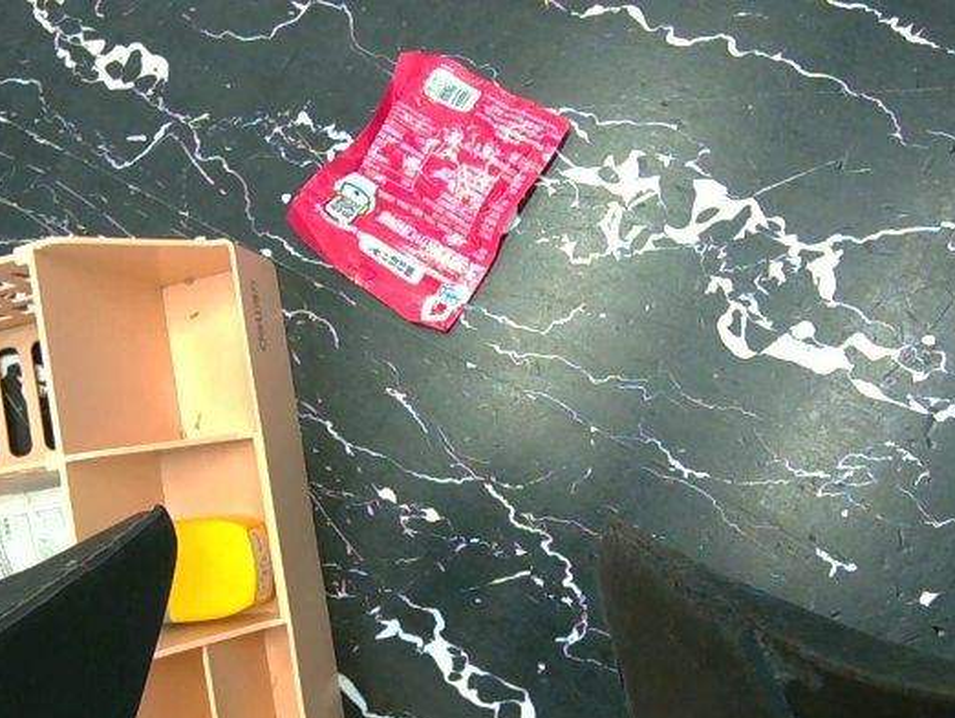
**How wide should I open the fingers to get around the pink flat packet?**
76 millimetres or so.

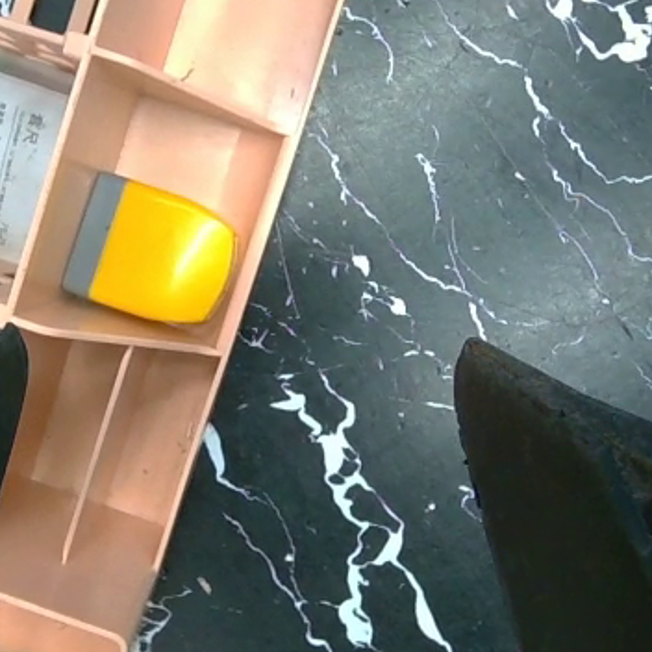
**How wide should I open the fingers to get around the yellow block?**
53 millimetres or so.

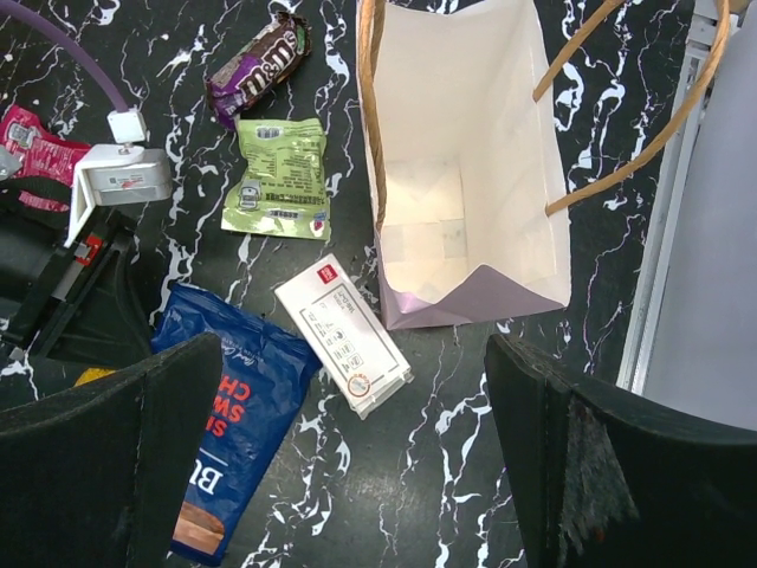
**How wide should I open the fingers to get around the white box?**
54 millimetres or so.

